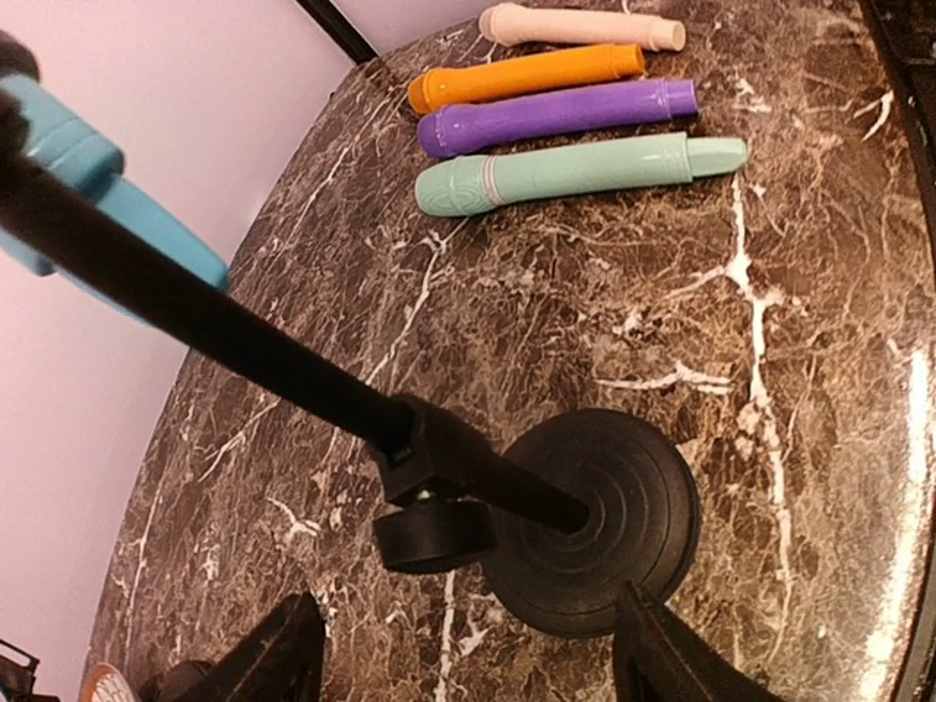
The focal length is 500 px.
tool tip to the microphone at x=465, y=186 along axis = 29 centimeters
